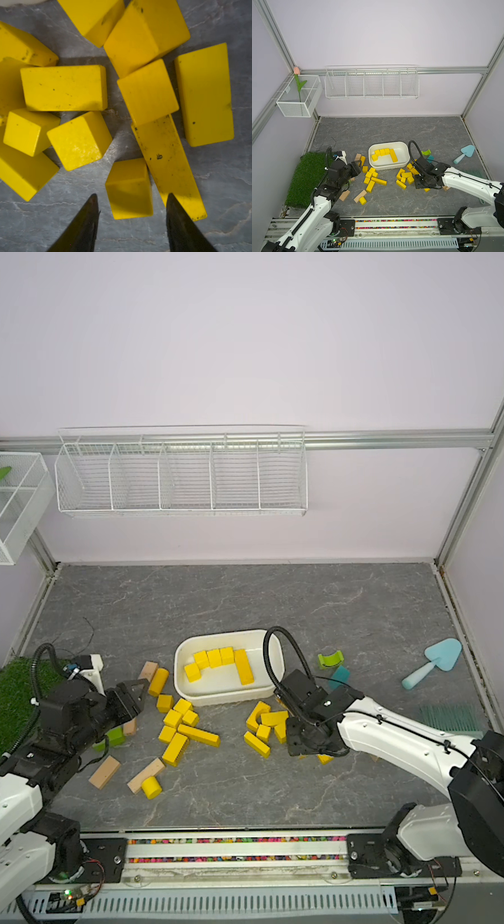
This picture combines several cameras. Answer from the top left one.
Q1. If the hand keeps moving straight where it points, how far until the fingertips are level with the long bar @ (168, 161), in meters? Digits only.
A1. 0.022

Q2. How far is the small yellow block @ (129, 189) displaced vertically from the end effector's aim, in the end effector frame, in meters? Digits only. Count up as positive.
A2. 0.004

Q3. I'm aiming for the long bar @ (168, 161): left or right from here?
A3. right

Q4. For this image, determine the depth of the small yellow block @ (129, 189). Give it in meters. Digits only.
A4. 0.099

